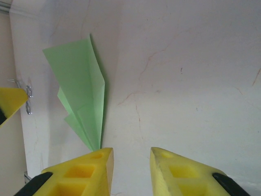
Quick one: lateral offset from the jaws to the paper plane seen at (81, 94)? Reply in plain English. Measured left/right from the fingertips, the paper plane seen at (81, 94) sits 8.2 centimetres left.
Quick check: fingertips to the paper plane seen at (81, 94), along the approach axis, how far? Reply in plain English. Along where the gripper points, the separation between its tips and the paper plane seen at (81, 94) is 17.0 centimetres.
